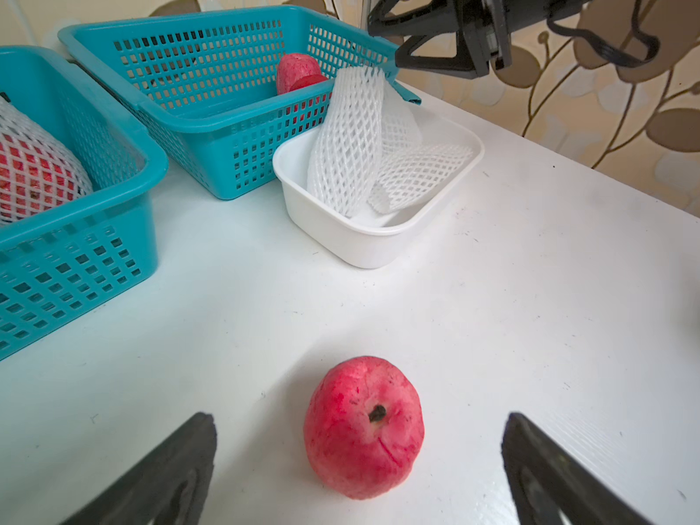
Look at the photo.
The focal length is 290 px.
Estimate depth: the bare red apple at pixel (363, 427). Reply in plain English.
That's 15.0 cm.
